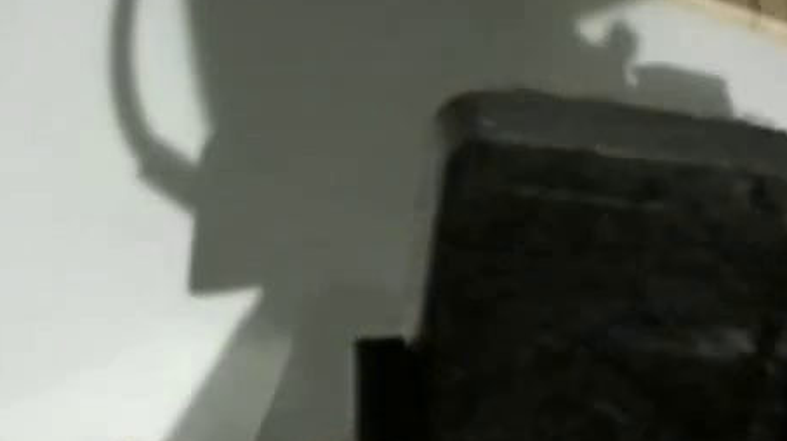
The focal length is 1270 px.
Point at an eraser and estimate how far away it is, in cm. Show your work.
Location: (640, 240)
Edges: (421, 364), (781, 420)
Span in the image = sqrt((781 - 421)**2 + (420 - 364)**2) = 364 px
True span ~ 4.4 cm
Distance from the camera = focal length * true span / span in the image = 1270 * 4.4 / 364 = 15.4 cm
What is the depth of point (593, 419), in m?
0.15
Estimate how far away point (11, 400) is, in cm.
32.0
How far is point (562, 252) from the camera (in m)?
0.15
